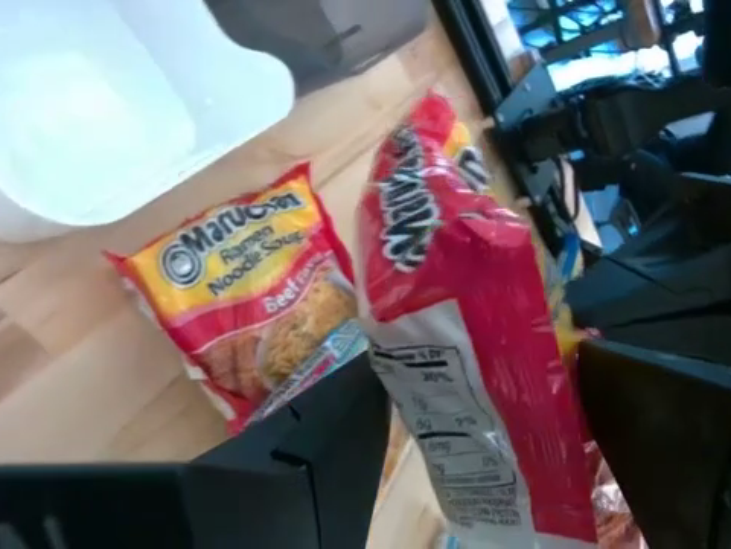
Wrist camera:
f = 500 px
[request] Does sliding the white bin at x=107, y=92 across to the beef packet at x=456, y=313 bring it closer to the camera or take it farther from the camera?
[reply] Closer
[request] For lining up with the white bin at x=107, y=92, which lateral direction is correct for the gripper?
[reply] Left
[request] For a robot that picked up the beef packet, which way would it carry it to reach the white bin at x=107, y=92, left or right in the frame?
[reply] Left
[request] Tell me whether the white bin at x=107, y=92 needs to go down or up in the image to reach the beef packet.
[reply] Down
